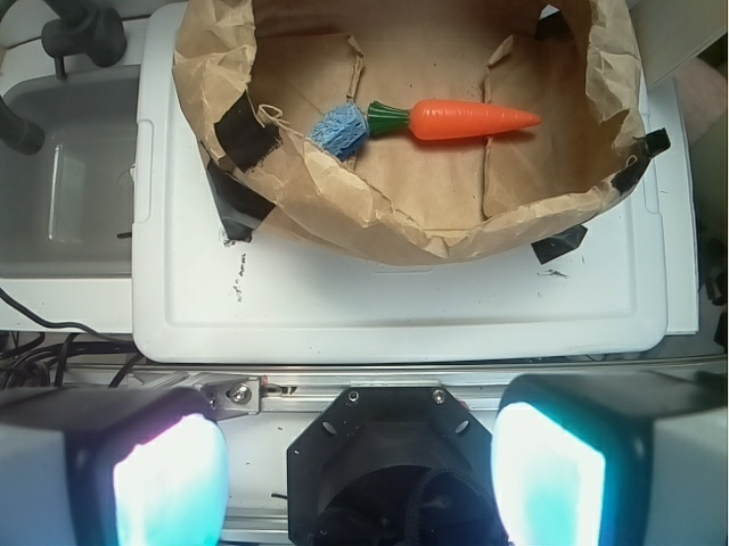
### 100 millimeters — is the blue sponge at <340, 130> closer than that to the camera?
nope

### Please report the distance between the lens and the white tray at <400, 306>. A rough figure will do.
28 centimeters

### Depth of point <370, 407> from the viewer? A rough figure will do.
26 centimeters

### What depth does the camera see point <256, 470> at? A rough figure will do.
28 centimeters

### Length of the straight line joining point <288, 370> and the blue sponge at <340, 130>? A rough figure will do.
17 centimeters

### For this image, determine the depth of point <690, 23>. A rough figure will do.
22 centimeters

